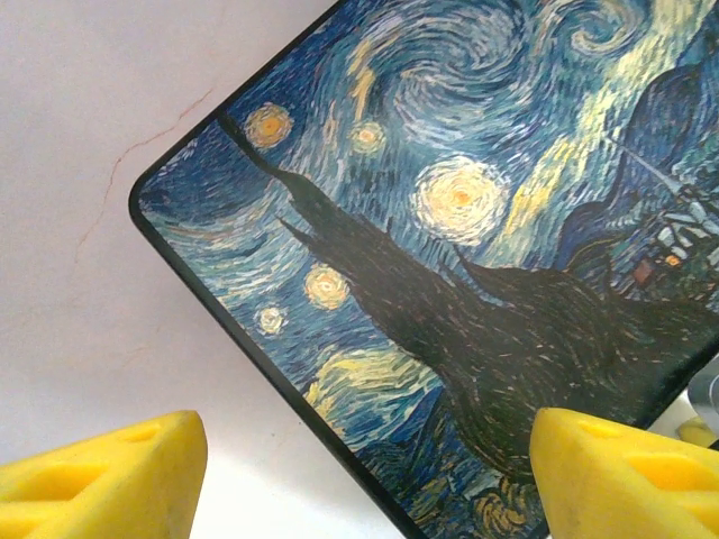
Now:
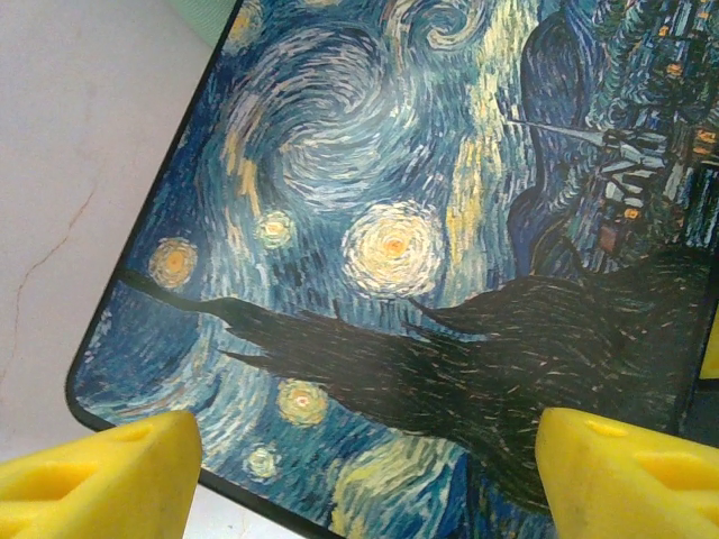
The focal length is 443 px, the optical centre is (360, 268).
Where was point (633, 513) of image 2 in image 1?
on the gripper
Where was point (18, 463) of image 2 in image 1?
on the gripper
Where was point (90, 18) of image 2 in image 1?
out of view
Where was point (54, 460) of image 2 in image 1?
on the gripper
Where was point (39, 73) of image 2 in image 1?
out of view
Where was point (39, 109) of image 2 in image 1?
out of view
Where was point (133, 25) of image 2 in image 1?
out of view
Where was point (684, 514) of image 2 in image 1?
on the gripper
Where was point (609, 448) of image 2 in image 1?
on the gripper
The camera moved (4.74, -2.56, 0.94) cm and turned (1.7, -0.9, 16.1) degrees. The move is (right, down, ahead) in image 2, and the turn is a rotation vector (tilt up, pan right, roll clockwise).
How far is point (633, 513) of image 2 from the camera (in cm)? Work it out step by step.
Same point in image 1: it moves with the camera, so can't triangulate
Depth by eye ≈ 6.2 cm
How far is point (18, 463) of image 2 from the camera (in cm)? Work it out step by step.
Same point in image 1: it moves with the camera, so can't triangulate
Depth by eye ≈ 7.0 cm
